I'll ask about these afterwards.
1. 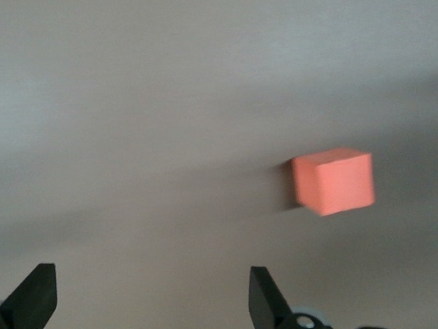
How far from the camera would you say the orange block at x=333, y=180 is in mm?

~367 mm.

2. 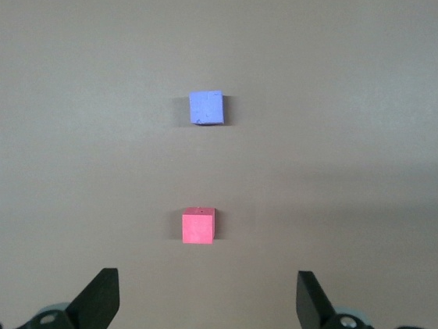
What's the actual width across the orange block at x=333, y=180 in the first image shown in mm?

~88 mm.

